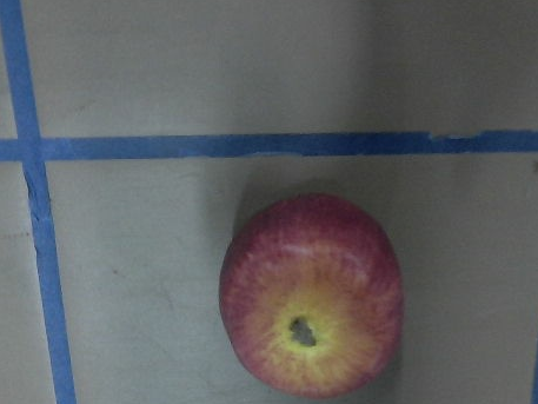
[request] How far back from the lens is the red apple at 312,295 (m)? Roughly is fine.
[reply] 0.19 m
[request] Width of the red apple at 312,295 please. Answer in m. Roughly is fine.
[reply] 0.07 m
